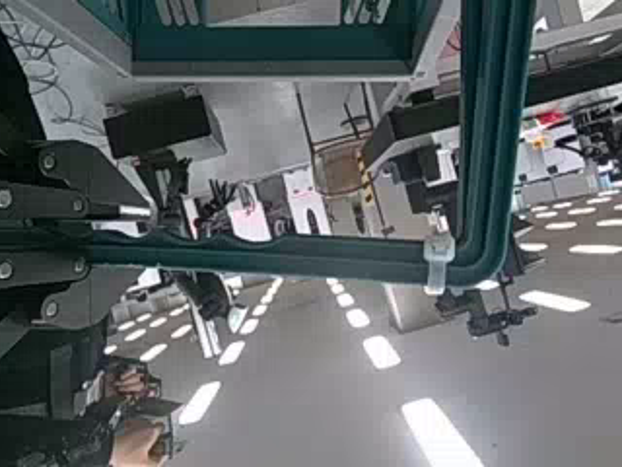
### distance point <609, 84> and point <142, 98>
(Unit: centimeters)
about 220.2 cm

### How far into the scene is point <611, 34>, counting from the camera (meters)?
about 1.418 m

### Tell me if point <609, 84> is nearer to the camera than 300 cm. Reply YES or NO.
YES

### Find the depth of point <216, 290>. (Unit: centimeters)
about 246.6 cm

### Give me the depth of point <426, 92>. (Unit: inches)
about 53.9 in

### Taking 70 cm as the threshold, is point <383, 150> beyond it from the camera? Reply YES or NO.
YES

